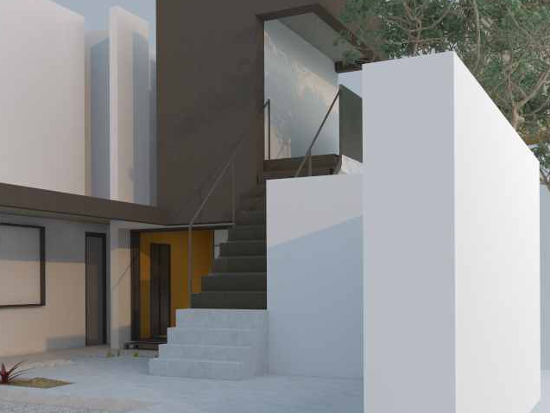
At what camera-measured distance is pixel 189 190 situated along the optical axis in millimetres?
11853

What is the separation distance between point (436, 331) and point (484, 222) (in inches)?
44.3

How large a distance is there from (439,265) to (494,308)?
4.33 feet

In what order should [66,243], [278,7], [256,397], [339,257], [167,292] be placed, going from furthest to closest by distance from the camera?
1. [167,292]
2. [66,243]
3. [278,7]
4. [339,257]
5. [256,397]

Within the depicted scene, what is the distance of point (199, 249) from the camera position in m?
15.2

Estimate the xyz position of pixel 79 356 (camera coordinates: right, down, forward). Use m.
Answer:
(-2.97, 2.27, 11.24)

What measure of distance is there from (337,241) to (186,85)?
4649 millimetres

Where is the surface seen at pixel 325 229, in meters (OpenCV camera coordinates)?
(0.56, 0.26, 8.61)

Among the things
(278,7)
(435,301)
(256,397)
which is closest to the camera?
(435,301)

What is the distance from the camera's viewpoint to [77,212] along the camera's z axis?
9.99 m

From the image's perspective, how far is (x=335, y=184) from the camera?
8612mm

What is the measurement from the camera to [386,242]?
13.7 ft

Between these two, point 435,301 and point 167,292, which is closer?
point 435,301

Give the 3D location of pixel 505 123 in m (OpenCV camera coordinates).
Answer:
(1.67, -0.59, 5.81)

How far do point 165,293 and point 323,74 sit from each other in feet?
16.1

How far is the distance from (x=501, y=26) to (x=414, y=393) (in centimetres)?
782

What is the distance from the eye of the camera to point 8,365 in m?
9.89

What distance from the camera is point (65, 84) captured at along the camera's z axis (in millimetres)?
12968

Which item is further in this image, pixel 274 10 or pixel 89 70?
pixel 89 70

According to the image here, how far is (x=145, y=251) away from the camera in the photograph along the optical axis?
44.1ft

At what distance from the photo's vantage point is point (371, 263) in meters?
4.19

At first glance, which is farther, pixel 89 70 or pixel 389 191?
pixel 89 70

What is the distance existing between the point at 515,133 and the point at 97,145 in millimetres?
9317
